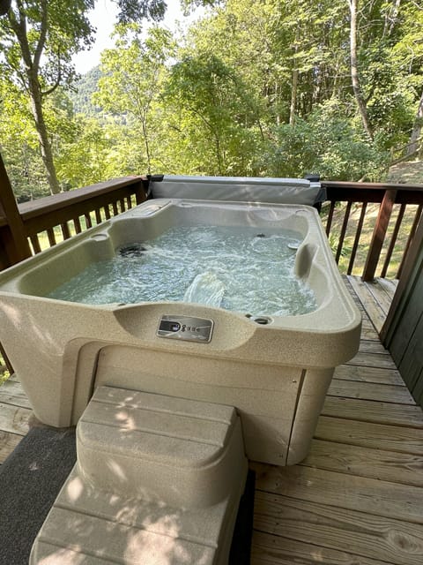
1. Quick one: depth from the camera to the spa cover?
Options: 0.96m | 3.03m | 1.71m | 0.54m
3.03m
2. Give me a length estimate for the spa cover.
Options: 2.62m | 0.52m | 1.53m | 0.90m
1.53m
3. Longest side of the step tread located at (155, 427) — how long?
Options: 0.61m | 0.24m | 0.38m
0.61m
